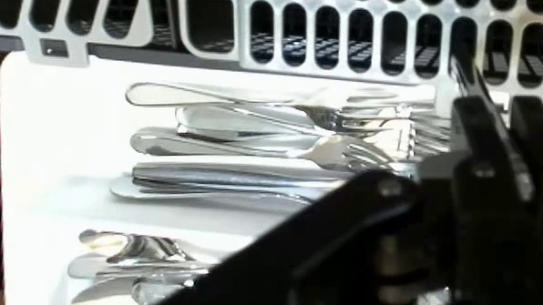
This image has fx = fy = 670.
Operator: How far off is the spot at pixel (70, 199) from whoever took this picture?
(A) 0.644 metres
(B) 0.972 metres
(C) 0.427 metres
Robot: C
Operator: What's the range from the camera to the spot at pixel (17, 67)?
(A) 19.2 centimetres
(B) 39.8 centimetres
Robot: B
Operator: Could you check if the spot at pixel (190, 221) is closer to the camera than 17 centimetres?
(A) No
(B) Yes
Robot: A
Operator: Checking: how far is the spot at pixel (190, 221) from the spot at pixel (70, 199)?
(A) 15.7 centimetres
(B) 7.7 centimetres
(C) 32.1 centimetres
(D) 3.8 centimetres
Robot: B
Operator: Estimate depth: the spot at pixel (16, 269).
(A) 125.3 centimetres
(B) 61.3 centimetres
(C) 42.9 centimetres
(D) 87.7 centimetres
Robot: C
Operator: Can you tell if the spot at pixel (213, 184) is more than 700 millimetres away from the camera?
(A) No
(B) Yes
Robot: A
